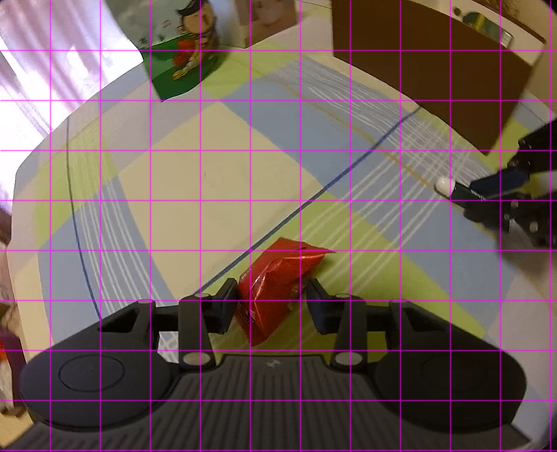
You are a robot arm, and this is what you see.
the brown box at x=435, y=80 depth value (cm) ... 19.9
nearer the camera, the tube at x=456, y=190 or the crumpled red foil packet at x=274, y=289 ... crumpled red foil packet
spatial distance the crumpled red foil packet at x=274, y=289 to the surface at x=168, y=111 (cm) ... 26.3
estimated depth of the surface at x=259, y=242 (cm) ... 18.8
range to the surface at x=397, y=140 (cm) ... 21.7
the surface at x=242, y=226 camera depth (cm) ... 19.6
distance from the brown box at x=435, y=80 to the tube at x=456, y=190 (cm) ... 12.3
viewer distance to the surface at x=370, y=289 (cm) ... 16.1
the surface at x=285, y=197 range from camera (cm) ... 20.3
